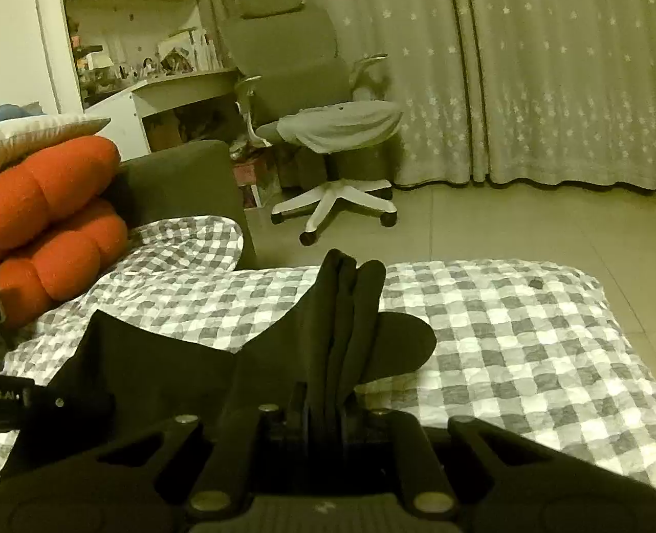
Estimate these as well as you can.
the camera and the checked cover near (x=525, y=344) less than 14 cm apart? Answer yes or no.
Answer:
No.
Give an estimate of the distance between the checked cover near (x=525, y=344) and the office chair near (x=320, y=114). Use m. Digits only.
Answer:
1.198
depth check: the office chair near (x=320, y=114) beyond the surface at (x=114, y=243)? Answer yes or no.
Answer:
Yes.
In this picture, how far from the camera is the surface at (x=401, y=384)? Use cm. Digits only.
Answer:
24.6
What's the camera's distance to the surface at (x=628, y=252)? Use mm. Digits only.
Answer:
1060
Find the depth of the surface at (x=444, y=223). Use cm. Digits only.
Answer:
143.3
